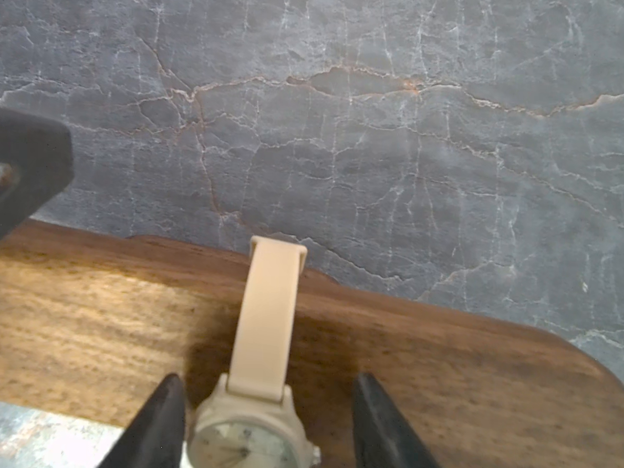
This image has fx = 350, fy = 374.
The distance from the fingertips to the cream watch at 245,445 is 0.015 meters.
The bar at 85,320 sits 0.098 meters from the camera.
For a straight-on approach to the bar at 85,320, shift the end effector 0.051 meters left and 0.015 meters up.
